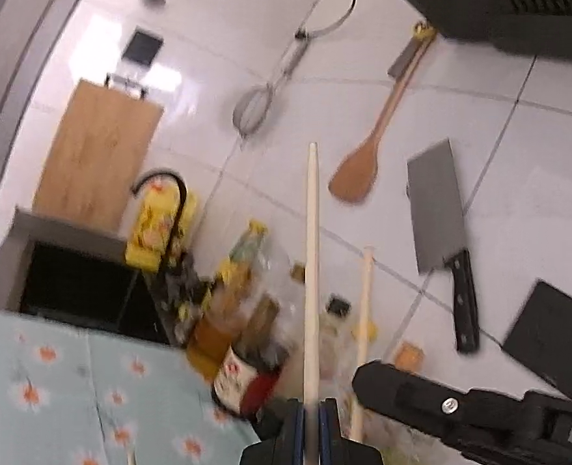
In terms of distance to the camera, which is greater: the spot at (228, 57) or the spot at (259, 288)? the spot at (228, 57)
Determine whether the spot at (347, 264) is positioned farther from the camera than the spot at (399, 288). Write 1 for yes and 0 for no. 1
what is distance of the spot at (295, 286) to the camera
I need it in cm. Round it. roughly 60cm
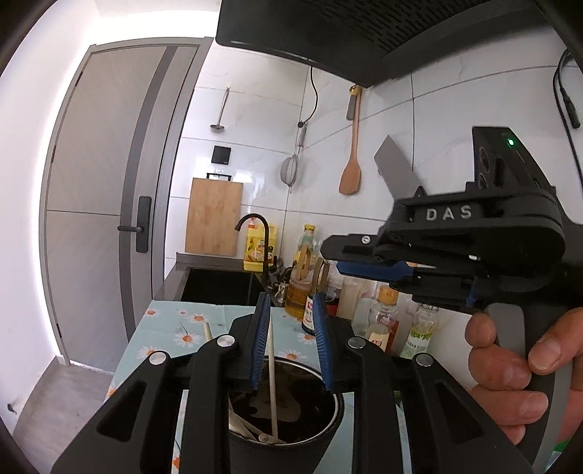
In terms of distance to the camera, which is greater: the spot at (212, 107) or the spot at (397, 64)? the spot at (212, 107)
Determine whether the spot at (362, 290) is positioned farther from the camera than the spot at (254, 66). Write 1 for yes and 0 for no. 0
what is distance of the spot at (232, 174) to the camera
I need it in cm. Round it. roughly 105cm
